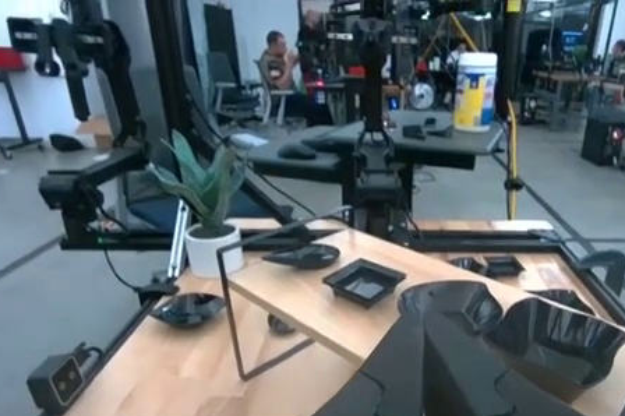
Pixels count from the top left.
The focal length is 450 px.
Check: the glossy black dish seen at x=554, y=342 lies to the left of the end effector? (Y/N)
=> N
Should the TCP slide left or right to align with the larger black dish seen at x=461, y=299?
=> right
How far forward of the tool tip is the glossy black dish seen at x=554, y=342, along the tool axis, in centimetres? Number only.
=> 22.4
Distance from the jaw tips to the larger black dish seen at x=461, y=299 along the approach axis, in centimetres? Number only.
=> 26.8
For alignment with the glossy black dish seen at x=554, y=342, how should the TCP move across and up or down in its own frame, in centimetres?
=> 13.3 to the right, 14.0 down
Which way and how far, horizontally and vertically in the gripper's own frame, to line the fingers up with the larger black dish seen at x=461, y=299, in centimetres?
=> 6.3 to the right, 12.3 down
